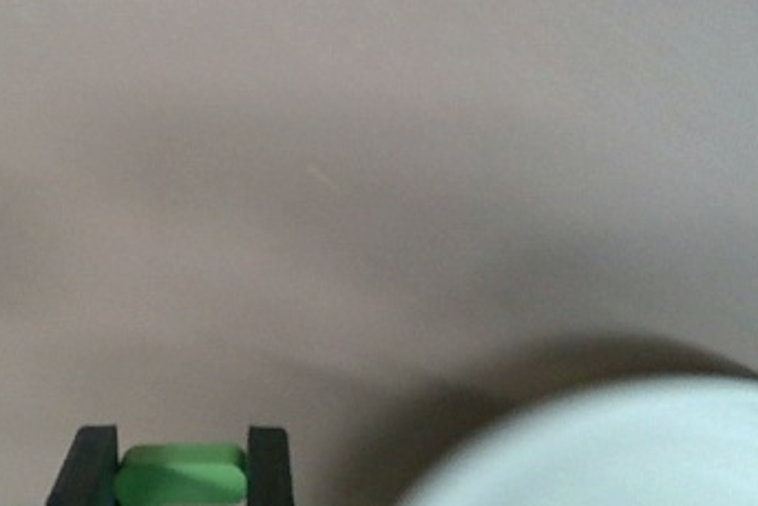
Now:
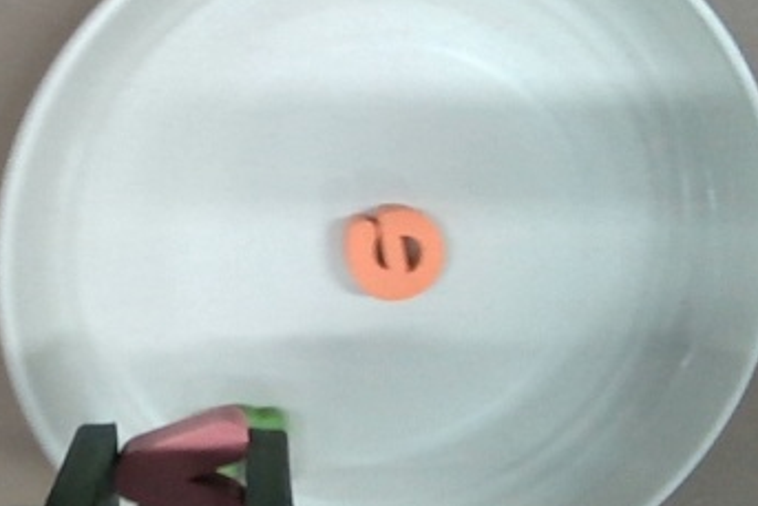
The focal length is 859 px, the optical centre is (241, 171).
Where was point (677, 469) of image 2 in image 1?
out of view
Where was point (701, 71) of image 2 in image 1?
out of view
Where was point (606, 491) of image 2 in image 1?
out of view
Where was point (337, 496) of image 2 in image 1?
out of view
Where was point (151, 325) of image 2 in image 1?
out of view
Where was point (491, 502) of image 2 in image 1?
out of view
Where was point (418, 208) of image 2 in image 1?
out of view
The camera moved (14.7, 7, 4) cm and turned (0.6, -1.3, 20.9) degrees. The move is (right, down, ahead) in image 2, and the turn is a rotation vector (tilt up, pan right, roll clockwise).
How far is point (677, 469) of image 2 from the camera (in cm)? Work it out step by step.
In image 1: out of view, so can't triangulate
Depth by eye ≈ 23.0 cm
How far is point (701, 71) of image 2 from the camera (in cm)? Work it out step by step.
In image 1: out of view, so can't triangulate
Depth by eye ≈ 20.7 cm
